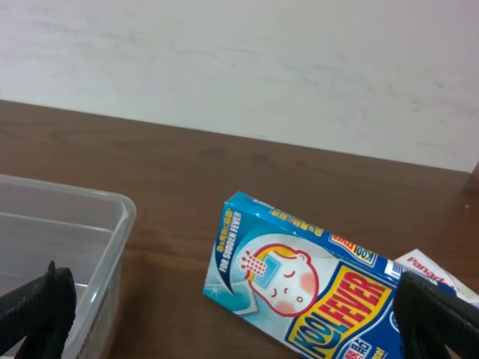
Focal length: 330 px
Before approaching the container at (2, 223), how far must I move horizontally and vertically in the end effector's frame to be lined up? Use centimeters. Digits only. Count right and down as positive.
-18.2, 6.6
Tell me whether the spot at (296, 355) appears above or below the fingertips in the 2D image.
below
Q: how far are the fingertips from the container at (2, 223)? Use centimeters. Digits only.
23.9
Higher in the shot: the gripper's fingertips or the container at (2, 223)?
the container at (2, 223)
